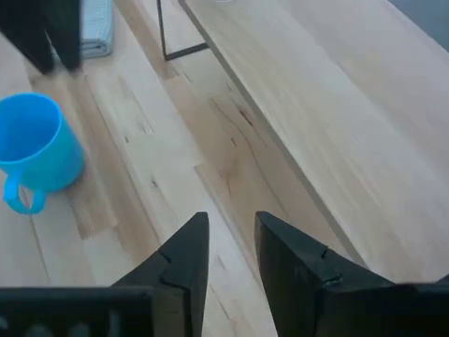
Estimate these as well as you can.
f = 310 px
**If the handle switched sides relative to the gripper, would it end up on the camera's right?**
yes

**If the blue mug were shoved to the right across the picture, would it head toward the middle or the edge?**
the middle

